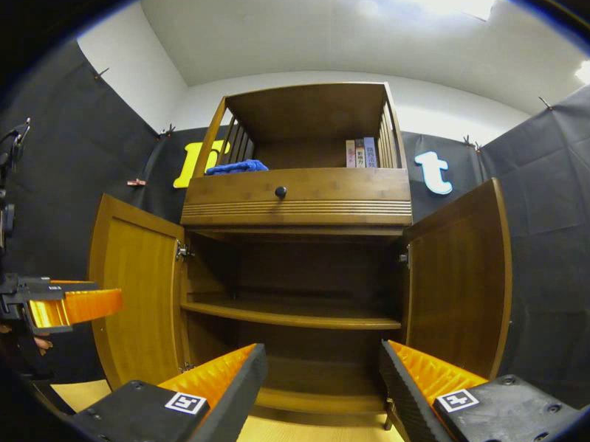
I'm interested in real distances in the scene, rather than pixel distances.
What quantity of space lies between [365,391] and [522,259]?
35.22 inches

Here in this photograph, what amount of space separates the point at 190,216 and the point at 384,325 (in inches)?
21.21

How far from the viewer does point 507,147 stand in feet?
2.622

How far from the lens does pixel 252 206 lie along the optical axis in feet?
1.761

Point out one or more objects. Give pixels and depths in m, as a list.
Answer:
- shoe cabinet (297, 195): 0.524 m
- blue cloth (237, 166): 0.629 m

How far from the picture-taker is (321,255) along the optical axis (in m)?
0.822

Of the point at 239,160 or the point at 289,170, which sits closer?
the point at 289,170

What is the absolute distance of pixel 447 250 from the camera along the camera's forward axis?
11.09 inches

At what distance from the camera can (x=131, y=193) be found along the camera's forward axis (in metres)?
1.009

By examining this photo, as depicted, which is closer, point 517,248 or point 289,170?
point 289,170

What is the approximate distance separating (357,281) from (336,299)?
0.337ft

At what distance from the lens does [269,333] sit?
0.760 meters

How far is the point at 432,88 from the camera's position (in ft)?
5.236

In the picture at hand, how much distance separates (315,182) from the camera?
526mm

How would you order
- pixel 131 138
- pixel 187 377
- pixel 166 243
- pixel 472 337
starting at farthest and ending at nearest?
pixel 131 138 > pixel 166 243 > pixel 472 337 > pixel 187 377

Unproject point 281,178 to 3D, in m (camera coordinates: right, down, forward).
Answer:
(-0.032, -0.114, 0.548)

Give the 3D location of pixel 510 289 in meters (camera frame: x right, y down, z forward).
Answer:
(0.201, 0.069, 0.145)

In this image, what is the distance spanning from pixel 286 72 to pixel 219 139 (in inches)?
51.80
